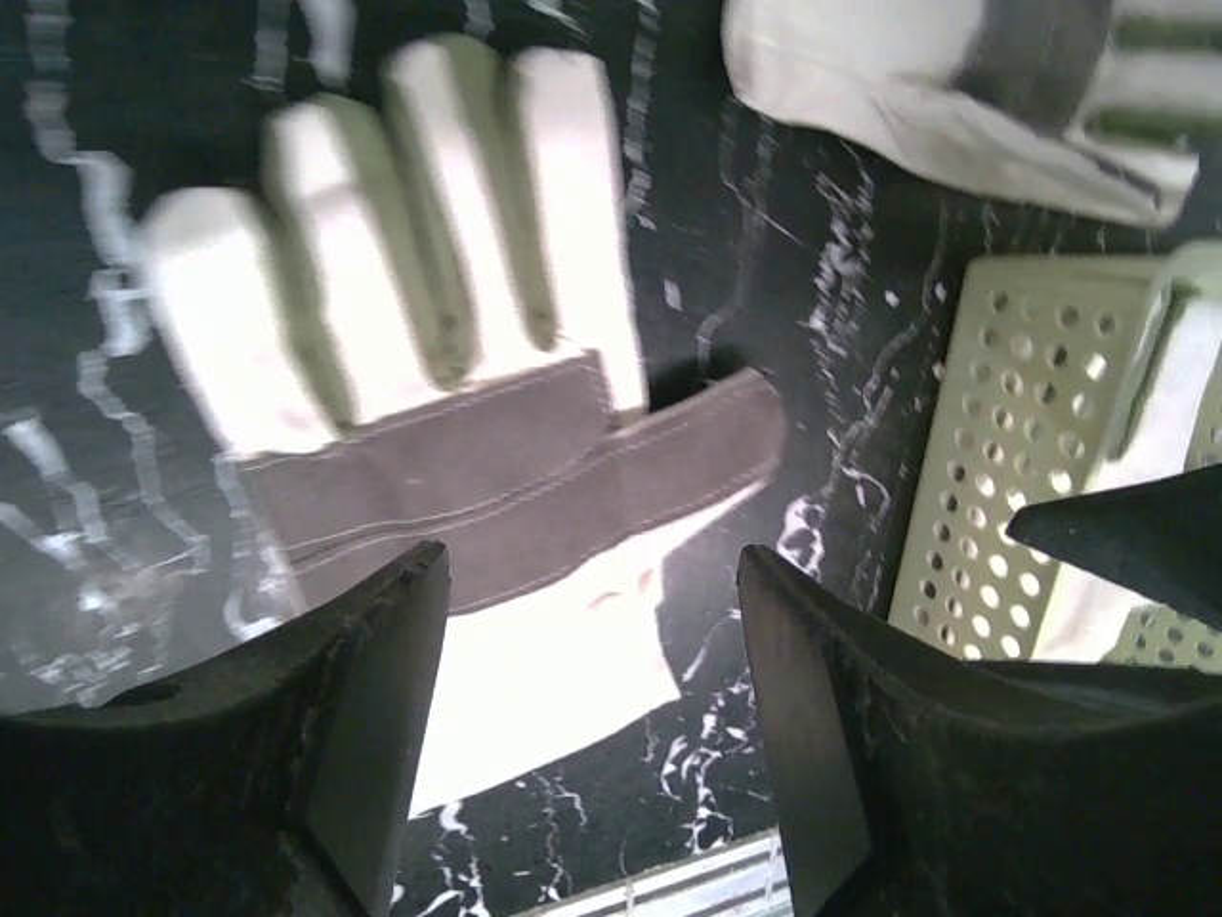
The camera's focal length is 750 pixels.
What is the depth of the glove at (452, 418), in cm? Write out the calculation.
True span ≈ 13.4 cm
Endpoints: (266, 518), (632, 323)
Span in the image = √((632 - 266)² + (518 - 323)²) = 415 px
Distance from the camera = focal length · true span / span in the image = 750 · 13.4 / 415 = 24.2 cm
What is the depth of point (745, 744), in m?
0.373
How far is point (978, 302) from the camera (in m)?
0.307
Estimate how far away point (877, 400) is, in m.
0.323
